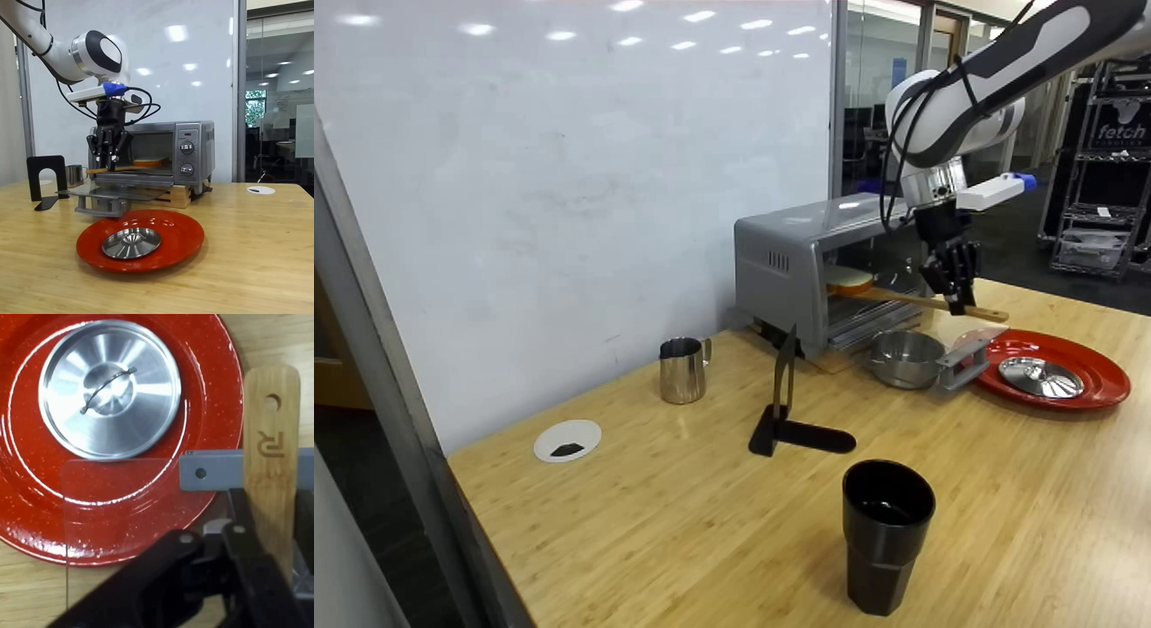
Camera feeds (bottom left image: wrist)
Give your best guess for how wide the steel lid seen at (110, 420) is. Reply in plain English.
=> Close to 4.7 inches.
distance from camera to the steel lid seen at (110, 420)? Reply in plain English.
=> Maybe 12.0 inches.
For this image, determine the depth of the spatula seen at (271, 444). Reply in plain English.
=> 6.3 inches, roughly.
